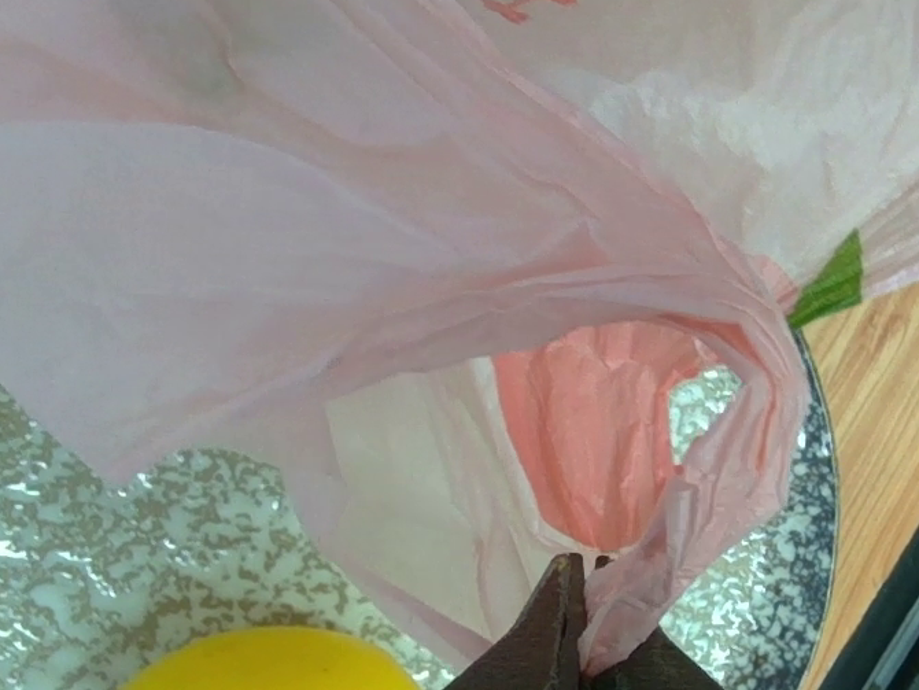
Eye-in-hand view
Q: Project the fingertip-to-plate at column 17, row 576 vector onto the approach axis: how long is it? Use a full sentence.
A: Along the tool axis, the plate at column 17, row 576 sits beyond the tool tip by 4.1 cm.
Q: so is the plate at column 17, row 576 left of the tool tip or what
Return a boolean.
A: True
